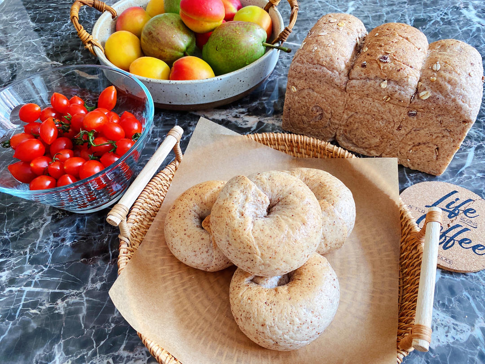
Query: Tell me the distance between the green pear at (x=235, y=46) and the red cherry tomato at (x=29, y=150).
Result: 0.268 m.
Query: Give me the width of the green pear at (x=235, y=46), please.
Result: 0.061 m.
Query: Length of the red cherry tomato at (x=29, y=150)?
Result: 0.032 m.
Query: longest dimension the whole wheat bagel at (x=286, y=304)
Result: 0.090 m.
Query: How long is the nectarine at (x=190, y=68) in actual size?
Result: 0.051 m.
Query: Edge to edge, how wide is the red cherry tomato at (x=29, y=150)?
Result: 0.021 m.
